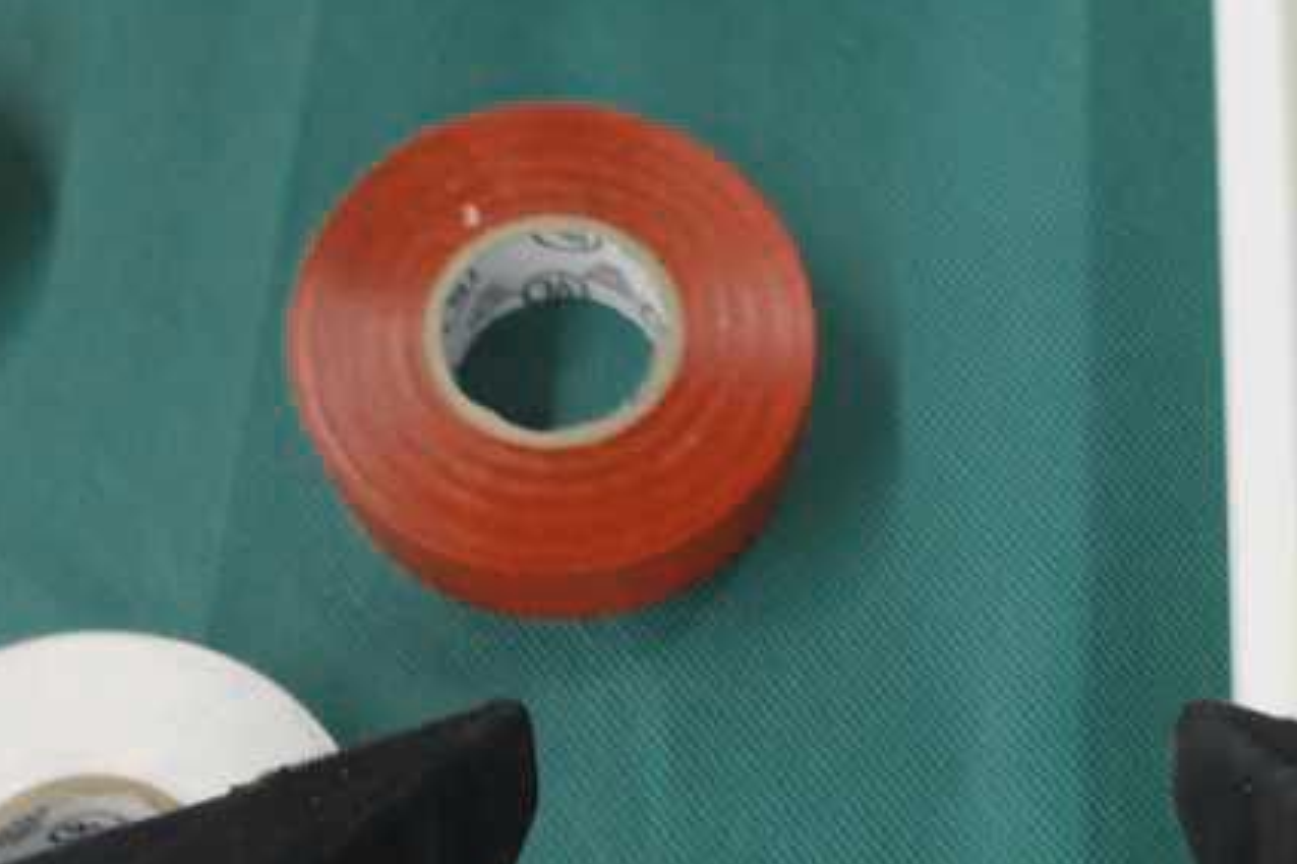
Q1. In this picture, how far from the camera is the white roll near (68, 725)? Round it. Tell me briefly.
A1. Looks like 0.26 m.

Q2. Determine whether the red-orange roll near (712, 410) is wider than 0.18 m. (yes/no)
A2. no

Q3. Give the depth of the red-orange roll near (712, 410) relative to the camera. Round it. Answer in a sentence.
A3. The camera is 0.28 m from the red-orange roll near (712, 410).

